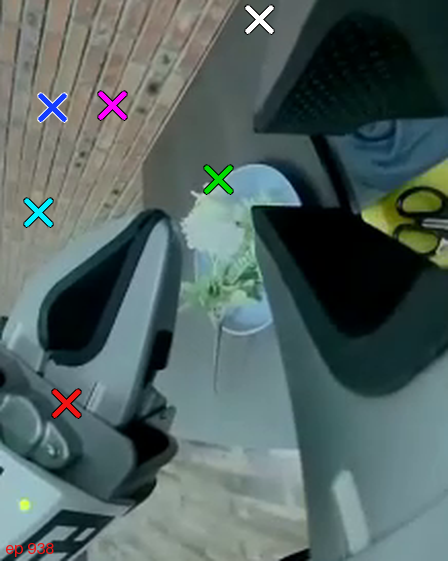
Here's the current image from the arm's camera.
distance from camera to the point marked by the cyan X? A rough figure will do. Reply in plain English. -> I'd say 124 cm.
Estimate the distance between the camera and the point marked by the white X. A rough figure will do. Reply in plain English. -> That's 50 cm.
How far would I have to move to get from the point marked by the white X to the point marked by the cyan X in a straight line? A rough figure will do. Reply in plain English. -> They're about 123 cm apart.
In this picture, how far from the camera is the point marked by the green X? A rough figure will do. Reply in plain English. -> About 62 cm from the camera.
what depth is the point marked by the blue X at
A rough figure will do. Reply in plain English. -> Estimated at 72 cm.
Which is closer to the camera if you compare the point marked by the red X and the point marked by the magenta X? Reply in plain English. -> I'd say the point marked by the red X.
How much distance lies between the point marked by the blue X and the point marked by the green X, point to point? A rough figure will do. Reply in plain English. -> Looks like 57 cm.
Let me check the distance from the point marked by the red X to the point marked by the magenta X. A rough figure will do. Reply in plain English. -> The distance is about 87 cm.
